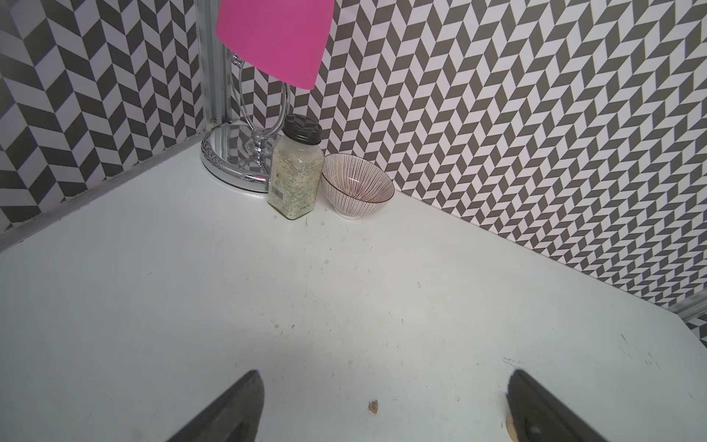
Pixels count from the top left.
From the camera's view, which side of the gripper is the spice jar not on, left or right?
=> right
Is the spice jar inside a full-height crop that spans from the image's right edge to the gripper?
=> no
